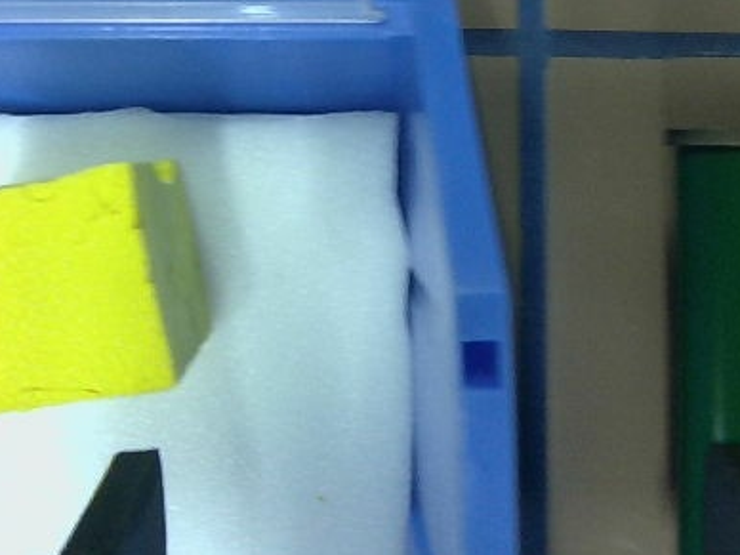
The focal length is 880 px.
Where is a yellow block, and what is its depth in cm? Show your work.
Pixel: (67, 288)
Edges: (44, 182), (85, 397)
Apparent size = sqrt((85 - 44)^2 + (397 - 182)^2) = 219 px
Physical size: about 5.7 cm
Distance from the camera = focal length * physical size / apparent size = 880 * 5.7 / 219 = 22.9 cm
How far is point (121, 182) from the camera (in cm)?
23.1
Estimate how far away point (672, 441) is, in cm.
30.0
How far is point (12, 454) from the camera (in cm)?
27.3
